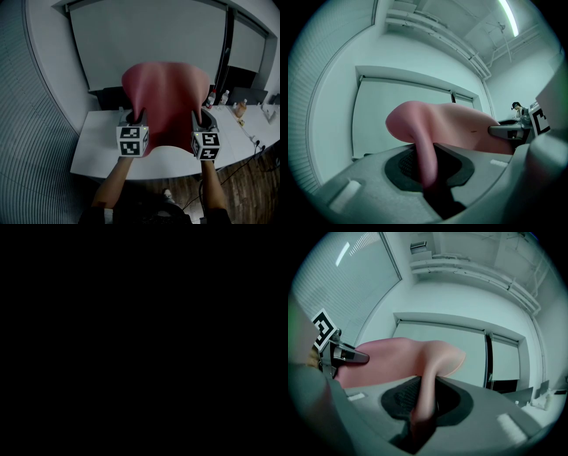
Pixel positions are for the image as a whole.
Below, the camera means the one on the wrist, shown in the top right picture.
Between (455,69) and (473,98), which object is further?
(473,98)

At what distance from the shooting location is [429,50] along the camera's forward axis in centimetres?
94.4

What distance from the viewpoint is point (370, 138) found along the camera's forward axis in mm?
464

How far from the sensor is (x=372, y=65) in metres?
0.46

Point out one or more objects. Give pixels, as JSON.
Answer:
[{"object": "white wall", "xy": [336, 109]}]

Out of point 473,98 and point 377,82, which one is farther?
point 473,98

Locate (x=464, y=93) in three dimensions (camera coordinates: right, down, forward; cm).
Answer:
(75.2, -36.7, 124.6)

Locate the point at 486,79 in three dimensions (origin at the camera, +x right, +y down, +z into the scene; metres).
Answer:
(2.381, -1.325, 2.000)

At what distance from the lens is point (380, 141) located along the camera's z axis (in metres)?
0.50

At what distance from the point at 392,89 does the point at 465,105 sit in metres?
1.34

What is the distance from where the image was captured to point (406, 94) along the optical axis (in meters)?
0.72

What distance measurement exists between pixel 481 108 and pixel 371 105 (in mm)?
1977

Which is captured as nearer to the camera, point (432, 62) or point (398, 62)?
point (398, 62)

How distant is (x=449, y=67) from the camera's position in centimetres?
104.6

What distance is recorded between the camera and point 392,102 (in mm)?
633

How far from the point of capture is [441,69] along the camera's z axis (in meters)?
0.91

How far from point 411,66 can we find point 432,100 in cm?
49.2

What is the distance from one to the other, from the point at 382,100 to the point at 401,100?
20.4 centimetres
